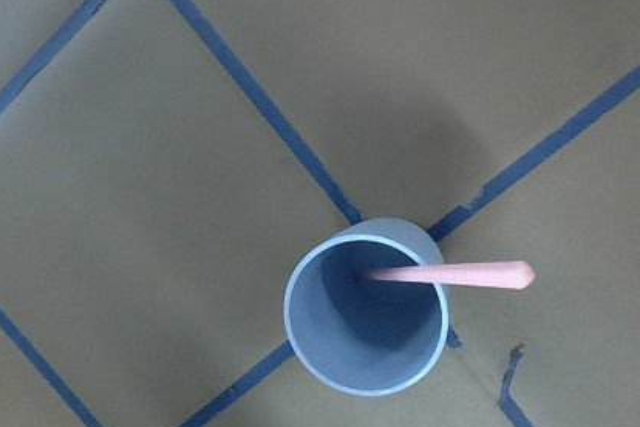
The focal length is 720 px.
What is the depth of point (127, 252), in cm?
46.3
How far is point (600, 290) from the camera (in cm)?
41.6
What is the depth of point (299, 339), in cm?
34.7
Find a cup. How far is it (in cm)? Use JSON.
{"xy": [368, 310], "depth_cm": 42.3}
